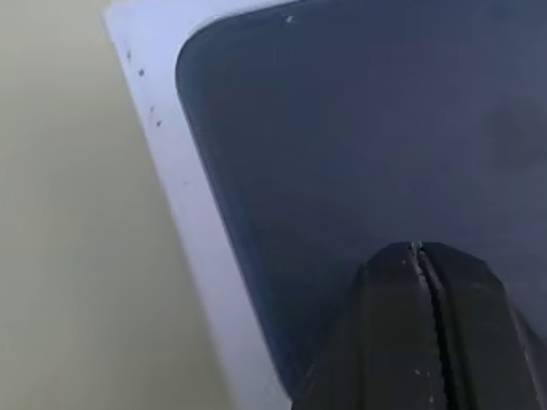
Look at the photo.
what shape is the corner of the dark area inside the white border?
rounded

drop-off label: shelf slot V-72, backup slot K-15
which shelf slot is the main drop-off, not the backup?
the main drop-off is shelf slot V-72.

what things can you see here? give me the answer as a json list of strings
["dark blue-grey panel with a white border", "black gripper fingers", "plain beige surface"]

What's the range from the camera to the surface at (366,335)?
2.7 inches

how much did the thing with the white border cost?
i can't tell its price from a photo.

